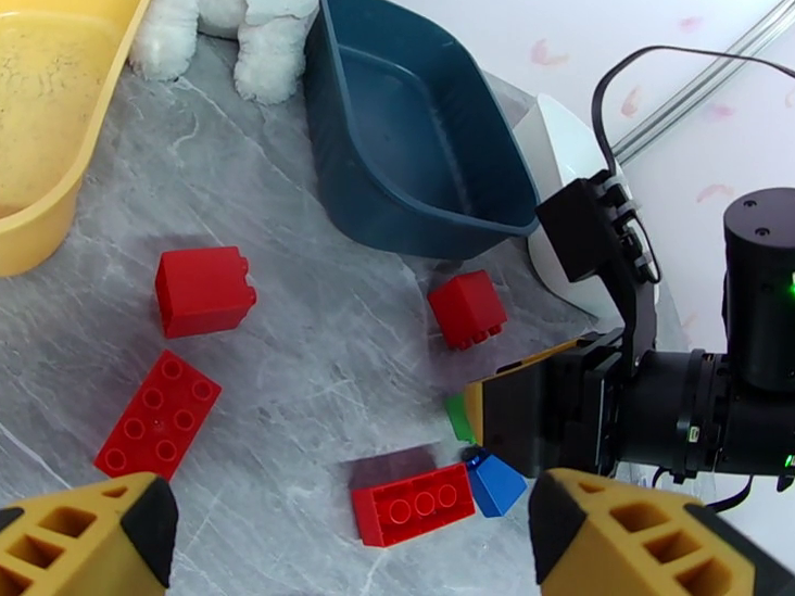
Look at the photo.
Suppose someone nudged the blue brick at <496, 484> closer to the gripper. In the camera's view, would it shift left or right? left
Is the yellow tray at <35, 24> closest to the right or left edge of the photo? left
